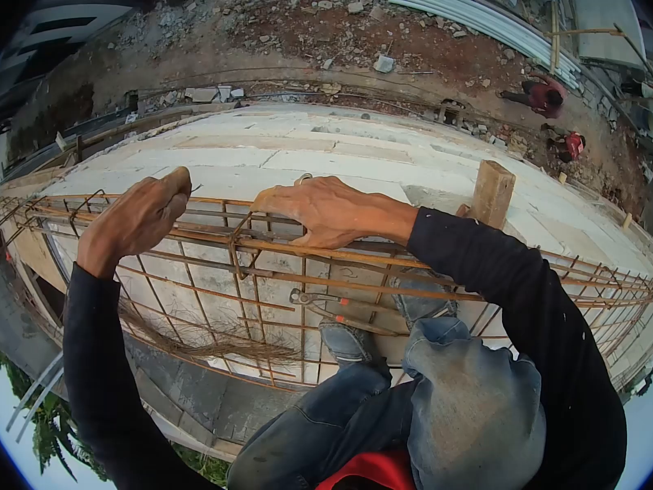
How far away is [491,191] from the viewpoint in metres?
0.431

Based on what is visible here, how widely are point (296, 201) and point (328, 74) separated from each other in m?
3.856

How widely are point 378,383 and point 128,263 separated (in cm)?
63.0

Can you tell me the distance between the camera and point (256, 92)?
333.9cm

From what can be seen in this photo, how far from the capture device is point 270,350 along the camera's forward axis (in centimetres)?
55.2

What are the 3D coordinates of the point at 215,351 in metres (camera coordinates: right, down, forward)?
(-0.305, 0.287, 0.594)

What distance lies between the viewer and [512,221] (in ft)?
1.492

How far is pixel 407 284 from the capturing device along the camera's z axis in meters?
0.397

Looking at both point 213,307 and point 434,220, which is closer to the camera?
point 434,220

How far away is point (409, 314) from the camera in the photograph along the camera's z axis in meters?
0.414

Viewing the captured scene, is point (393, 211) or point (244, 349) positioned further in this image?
point (244, 349)

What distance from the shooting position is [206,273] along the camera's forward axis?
492mm

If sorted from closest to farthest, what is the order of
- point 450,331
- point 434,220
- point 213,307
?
point 434,220, point 450,331, point 213,307

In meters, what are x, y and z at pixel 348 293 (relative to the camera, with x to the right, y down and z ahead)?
(0.042, 0.094, 0.486)

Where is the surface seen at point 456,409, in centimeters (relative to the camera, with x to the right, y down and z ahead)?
(8.6, 11.0, 12.5)

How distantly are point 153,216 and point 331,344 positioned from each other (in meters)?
0.424

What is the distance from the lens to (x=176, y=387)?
1.603 metres

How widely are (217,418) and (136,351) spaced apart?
2041 millimetres

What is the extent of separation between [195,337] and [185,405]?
1.958 metres

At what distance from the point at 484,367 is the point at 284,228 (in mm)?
339

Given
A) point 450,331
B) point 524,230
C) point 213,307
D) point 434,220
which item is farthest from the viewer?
point 213,307

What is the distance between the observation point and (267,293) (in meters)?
0.500
